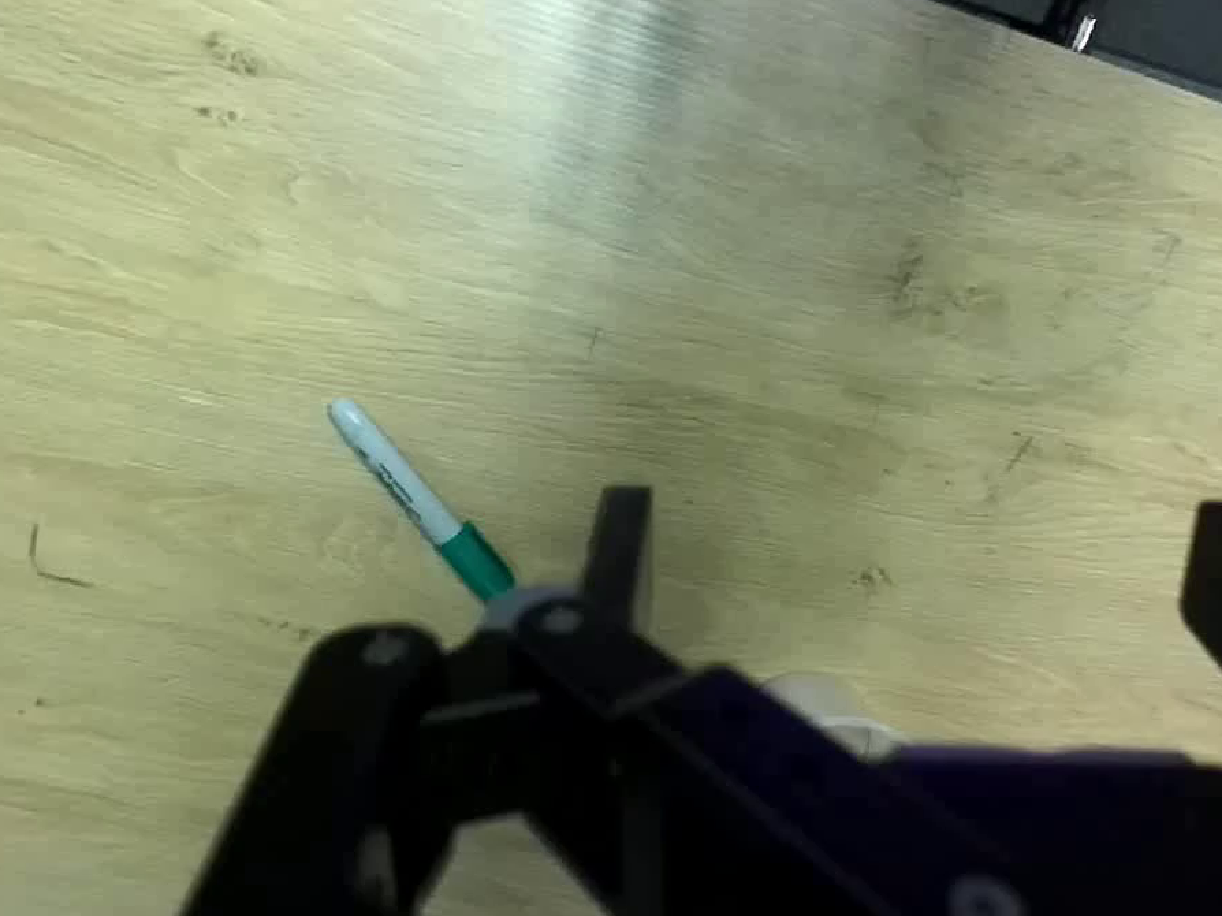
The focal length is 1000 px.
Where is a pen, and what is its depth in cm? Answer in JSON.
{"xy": [414, 498], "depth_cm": 50.8}
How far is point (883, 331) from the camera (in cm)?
52.8
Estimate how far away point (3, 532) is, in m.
0.50
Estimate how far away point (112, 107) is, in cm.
45.3
